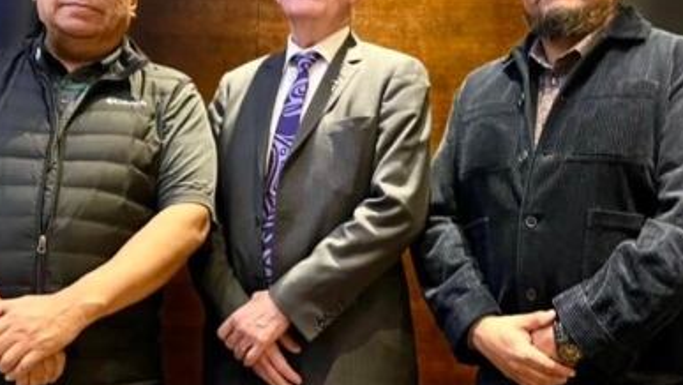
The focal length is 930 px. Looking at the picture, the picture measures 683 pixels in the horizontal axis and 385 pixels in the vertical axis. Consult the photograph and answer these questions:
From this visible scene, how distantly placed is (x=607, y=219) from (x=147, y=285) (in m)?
0.88

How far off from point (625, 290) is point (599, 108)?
37 cm

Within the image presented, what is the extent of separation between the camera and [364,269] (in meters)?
1.86

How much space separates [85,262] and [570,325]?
0.92 m

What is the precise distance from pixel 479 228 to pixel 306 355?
0.43 meters

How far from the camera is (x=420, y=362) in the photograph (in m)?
2.96

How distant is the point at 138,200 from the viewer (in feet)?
6.18

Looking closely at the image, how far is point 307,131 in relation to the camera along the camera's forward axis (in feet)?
6.42

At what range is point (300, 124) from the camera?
198 cm

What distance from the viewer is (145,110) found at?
1.93 meters

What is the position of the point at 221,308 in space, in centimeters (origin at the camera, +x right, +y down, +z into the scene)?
(-25, 24, 192)

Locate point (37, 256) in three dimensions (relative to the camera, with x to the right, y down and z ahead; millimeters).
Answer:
(-589, 125, 1801)

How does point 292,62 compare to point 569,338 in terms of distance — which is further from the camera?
point 292,62

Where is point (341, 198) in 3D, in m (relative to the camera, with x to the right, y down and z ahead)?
(0.00, 0.01, 1.92)

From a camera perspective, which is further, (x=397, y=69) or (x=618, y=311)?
(x=397, y=69)

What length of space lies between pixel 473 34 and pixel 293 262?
1370 mm

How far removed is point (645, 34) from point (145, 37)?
1.62 meters

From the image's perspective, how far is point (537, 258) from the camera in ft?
5.84

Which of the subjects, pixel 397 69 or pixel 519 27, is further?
pixel 519 27

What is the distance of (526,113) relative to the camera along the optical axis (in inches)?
74.2

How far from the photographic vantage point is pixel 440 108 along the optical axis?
9.81 feet

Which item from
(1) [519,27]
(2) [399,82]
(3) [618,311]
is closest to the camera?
(3) [618,311]

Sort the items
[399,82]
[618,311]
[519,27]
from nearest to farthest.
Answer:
[618,311] → [399,82] → [519,27]
